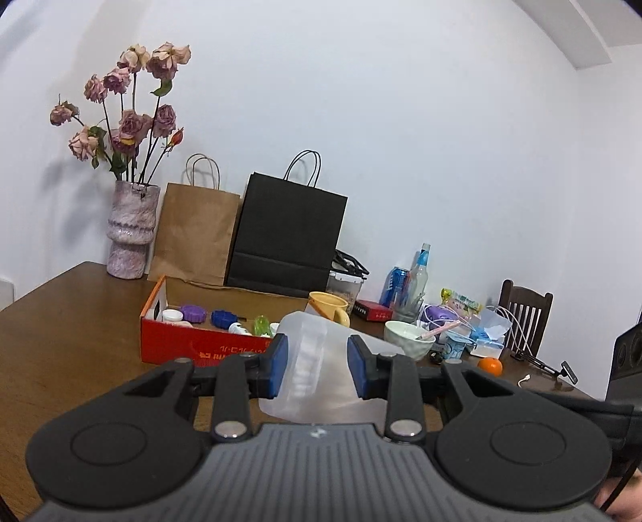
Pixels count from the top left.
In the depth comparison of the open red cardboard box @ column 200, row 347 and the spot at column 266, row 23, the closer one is the open red cardboard box @ column 200, row 347.
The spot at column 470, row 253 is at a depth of 41.8 inches.
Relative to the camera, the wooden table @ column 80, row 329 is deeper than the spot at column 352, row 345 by 9.2 inches.
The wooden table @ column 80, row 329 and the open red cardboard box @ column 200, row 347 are 9.0 inches apart.
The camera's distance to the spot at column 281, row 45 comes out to 28.1 inches.
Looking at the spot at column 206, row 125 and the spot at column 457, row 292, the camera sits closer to the spot at column 206, row 125.
